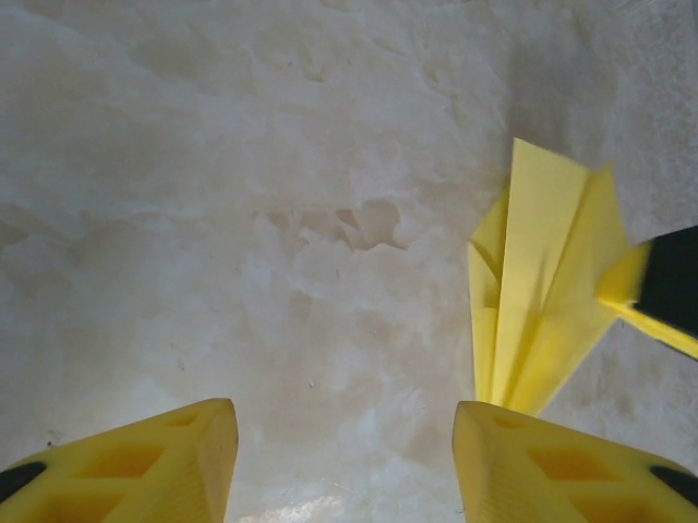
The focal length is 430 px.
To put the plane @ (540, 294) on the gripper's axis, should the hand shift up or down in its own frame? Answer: down
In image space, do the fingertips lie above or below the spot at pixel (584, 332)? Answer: below
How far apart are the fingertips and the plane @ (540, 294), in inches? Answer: 8.3
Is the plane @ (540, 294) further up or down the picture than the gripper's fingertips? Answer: up
